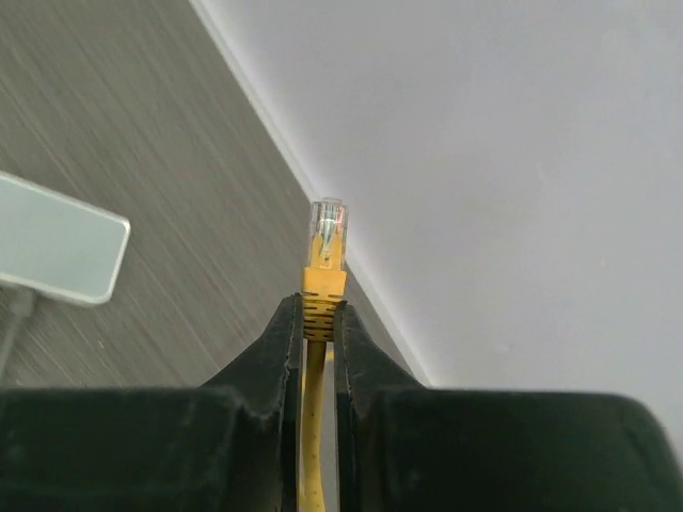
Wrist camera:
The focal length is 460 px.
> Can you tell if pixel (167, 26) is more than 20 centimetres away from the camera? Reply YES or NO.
YES
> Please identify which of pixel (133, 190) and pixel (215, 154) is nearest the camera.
pixel (133, 190)
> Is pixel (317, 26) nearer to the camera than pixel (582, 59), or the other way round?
pixel (582, 59)
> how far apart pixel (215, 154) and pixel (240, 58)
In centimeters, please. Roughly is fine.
~12 centimetres
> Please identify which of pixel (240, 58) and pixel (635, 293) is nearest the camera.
pixel (635, 293)
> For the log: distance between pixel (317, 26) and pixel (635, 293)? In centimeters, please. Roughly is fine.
~37 centimetres
